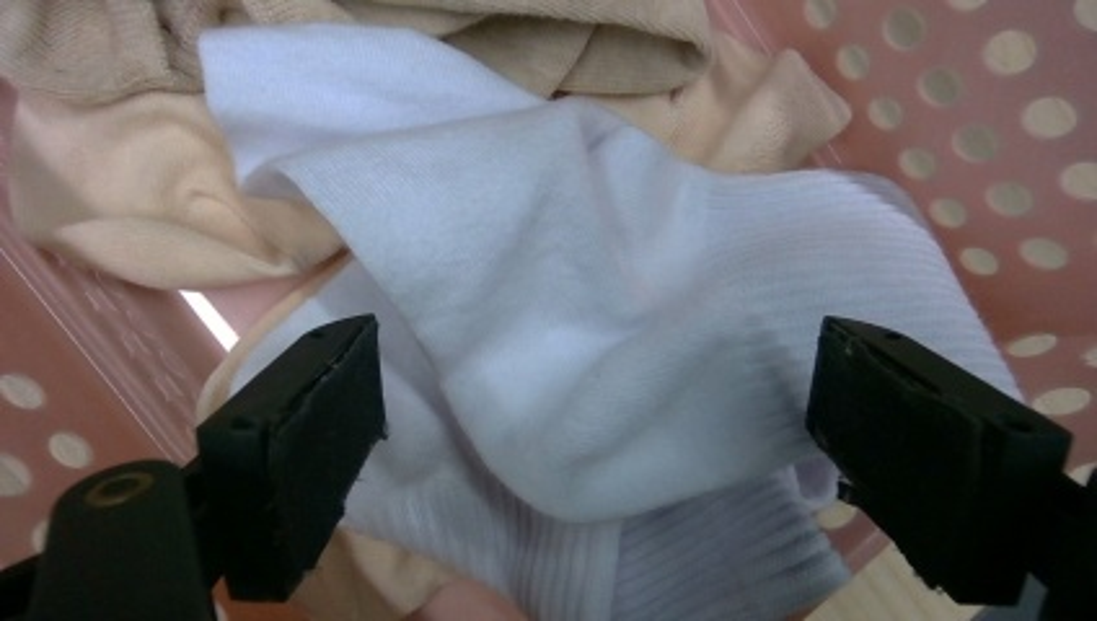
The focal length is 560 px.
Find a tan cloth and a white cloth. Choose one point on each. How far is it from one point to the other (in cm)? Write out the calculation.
Tan cloth: at (89, 50), depth ≈ 12.3 cm
White cloth: at (614, 283), depth ≈ 11.2 cm
Gap across the image ≈ 12.5 cm
Depth gap = 12.3 - 11.2 = 1.1 cm
Total distance = √(gap across the image² + depth gap²) = √(12.5² + 1.1²) = 12.5 cm
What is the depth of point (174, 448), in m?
0.133
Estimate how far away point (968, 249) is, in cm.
14.2
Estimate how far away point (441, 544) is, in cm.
12.2
